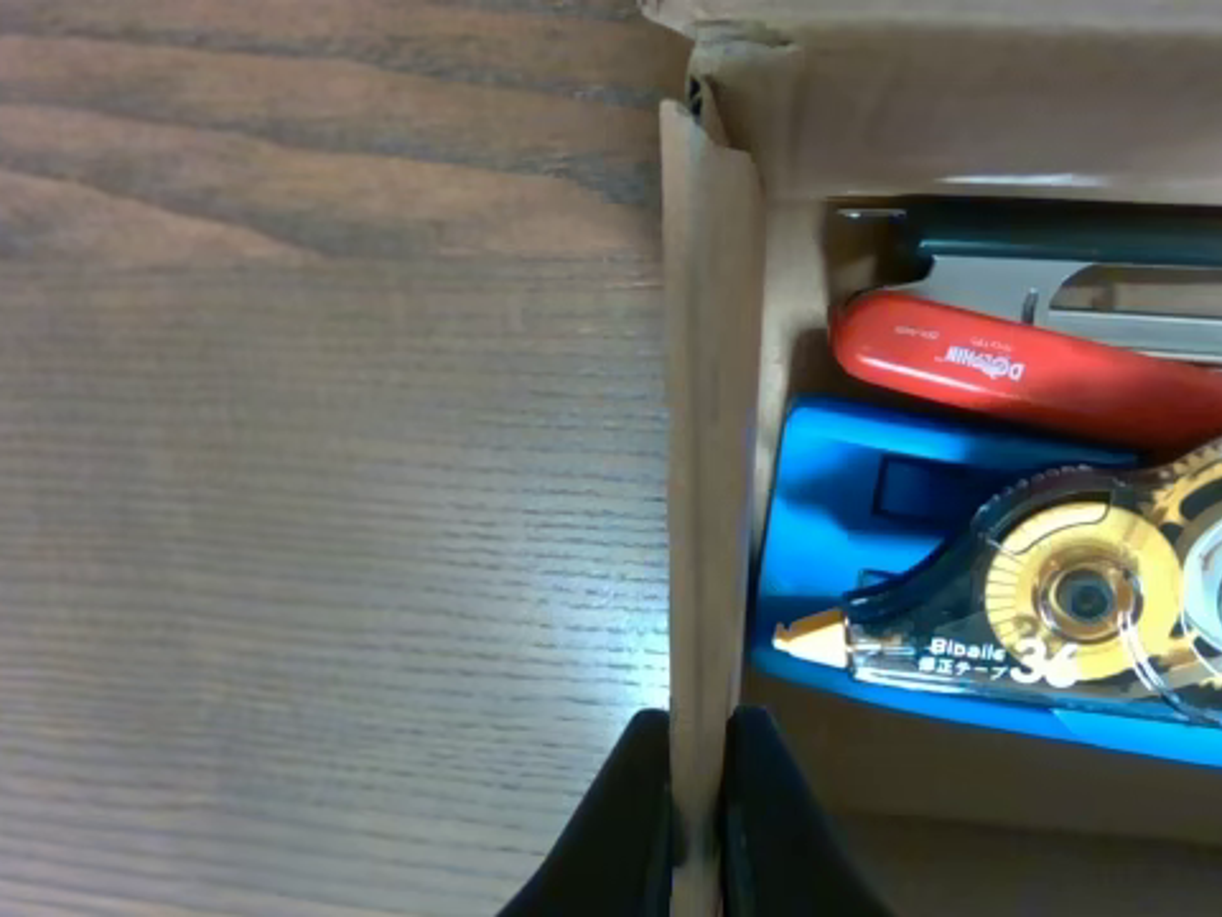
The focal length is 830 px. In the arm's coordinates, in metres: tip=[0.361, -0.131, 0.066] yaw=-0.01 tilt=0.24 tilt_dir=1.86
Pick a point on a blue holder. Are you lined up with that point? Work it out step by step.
Blue holder: at (884, 475)
Where the gripper would land: (714, 537)
Offset right in the image ≈ 0.030 m
Offset up in the image ≈ 0.020 m
Image right, in the arm's axes = (cos(yaw), sin(yaw)) = (cos(-0.01), sin(-0.01)) = (1.000, -0.010)
Image up, in the arm's axes = (-sin(yaw), cos(yaw)) = (0.010, 1.000)
Move = offset right · image right + offset up · image up = 0.030 · (1.000, -0.010) + 0.020 · (0.010, 1.000) = (0.030, 0.020) m
Goal = tip + move = (0.361, -0.131) + (0.030, 0.020) = (0.391, -0.111) m
Length of the move = √(0.030² + 0.020²) = 0.036 m
Lined up (within 0.02 m)? 0.036 ≥ 0.02, so no
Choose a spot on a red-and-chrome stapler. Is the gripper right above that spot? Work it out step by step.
Red-and-chrome stapler: at (1151, 383)
Where the gripper would land: (714, 537)
Offset right in the image ≈ 0.070 m
Offset up in the image ≈ 0.038 m
Image right, in the arm's axes = (cos(yaw), sin(yaw)) = (cos(-0.01), sin(-0.01)) = (1.000, -0.010)
Image up, in the arm's axes = (-sin(yaw), cos(yaw)) = (0.010, 1.000)
Move = offset right · image right + offset up · image up = 0.070 · (1.000, -0.010) + 0.038 · (0.010, 1.000) = (0.070, 0.037) m
Goal = tip + move = (0.361, -0.131) + (0.070, 0.037) = (0.431, -0.094) m
Length of the move = √(0.070² + 0.037²) = 0.079 m
Lined up (within 0.02 m)? 0.079 ≥ 0.02, so no
